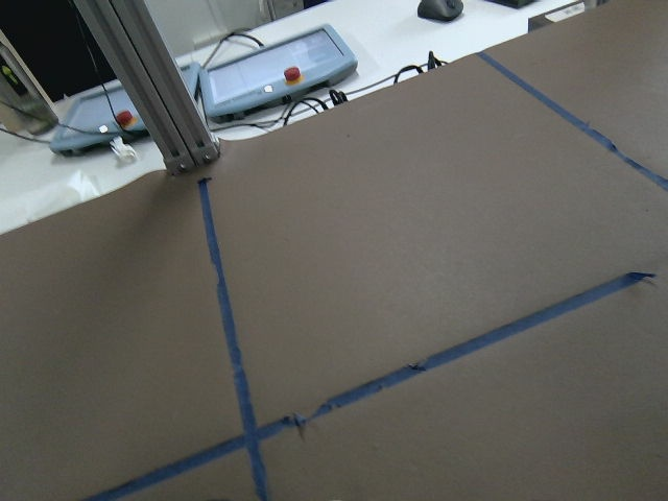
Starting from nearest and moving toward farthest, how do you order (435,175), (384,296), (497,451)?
(497,451) → (384,296) → (435,175)

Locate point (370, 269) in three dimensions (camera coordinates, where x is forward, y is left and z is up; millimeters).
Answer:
(434, -31, -19)

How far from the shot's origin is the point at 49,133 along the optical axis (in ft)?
3.435

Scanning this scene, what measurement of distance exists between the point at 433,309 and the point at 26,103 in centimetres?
102.2

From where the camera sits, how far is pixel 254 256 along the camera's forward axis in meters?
0.480

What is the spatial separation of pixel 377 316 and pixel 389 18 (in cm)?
87.9

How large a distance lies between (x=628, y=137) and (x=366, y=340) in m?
0.334

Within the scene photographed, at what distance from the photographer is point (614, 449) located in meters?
0.290

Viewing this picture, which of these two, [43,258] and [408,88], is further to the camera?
[408,88]

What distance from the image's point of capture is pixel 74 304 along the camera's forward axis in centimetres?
49.3

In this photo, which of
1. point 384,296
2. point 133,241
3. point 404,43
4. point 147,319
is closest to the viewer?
point 384,296

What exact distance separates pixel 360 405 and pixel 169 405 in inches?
6.10

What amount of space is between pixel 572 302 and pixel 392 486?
0.190m

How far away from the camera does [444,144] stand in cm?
53.5

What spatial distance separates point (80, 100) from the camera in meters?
1.063

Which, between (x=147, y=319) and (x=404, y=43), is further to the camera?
(x=404, y=43)

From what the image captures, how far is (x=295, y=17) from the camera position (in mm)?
1201

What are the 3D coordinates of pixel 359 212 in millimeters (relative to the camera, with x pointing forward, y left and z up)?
(490, -25, 37)

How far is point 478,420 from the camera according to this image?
1.051ft

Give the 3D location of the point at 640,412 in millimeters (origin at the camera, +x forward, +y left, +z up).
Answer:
(300, -190, -102)

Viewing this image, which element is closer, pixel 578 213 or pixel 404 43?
pixel 578 213

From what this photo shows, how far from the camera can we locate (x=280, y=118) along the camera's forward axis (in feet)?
2.811

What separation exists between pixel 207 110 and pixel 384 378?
27.31 inches
